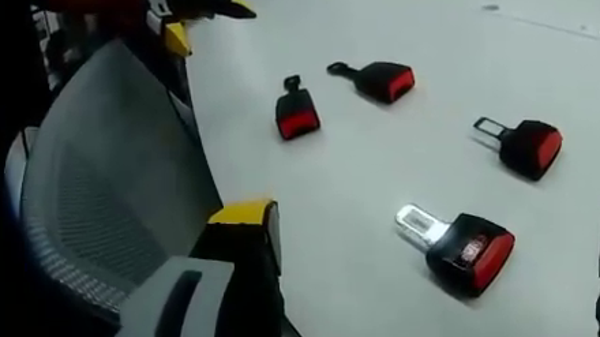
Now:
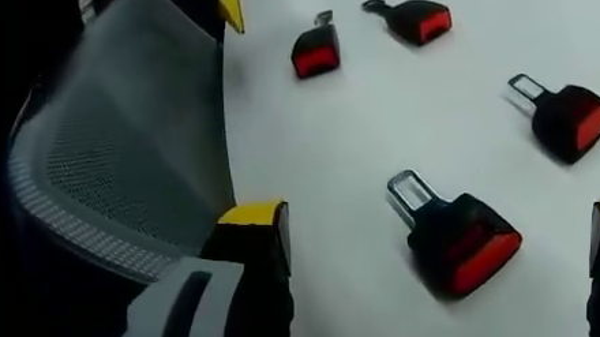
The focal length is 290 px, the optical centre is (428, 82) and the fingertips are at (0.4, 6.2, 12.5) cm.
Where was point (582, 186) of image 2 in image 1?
[552, 196]
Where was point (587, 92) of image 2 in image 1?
[539, 123]
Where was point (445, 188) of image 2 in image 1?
[442, 213]
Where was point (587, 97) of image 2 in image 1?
[540, 128]
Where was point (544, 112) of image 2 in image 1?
[508, 145]
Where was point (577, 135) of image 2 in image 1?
[539, 158]
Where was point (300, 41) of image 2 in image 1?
[280, 106]
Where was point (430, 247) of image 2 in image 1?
[445, 260]
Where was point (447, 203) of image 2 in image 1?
[450, 224]
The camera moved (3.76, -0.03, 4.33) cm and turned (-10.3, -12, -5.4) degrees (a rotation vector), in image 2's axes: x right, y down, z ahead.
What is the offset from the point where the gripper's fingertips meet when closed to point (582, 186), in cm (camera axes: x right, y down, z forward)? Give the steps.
In image 1: (552, 196)
Lens distortion: too large to triangulate
Depth ≈ 17.0 cm
Right of the camera ≈ 10.7 cm
Down from the camera ≈ 7.2 cm
From the fingertips = (right, down, depth) - fingertips = (10.7, 7.2, 17.0) - (0.4, 6.2, 12.5) = (10.3, 1.0, 4.5) cm
Between the fingers? no
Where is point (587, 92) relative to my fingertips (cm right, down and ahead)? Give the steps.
In image 1: (539, 123)
Lens distortion: too large to triangulate
Depth ≈ 19.5 cm
Right of the camera ≈ 12.0 cm
Down from the camera ≈ 0.7 cm
From the fingertips = (right, down, depth) - fingertips = (12.0, 0.7, 19.5) - (0.4, 6.2, 12.5) = (11.6, -5.5, 7.0) cm
Between the fingers? no
